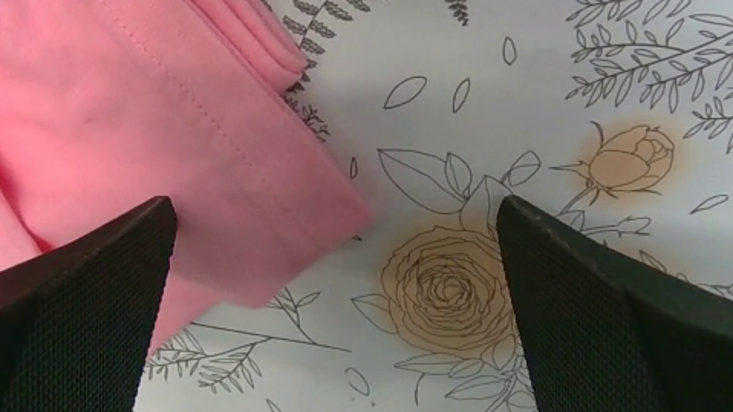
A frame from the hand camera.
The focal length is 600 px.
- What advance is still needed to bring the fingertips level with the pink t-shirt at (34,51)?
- About 33 mm.
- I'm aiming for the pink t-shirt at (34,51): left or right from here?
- Left.
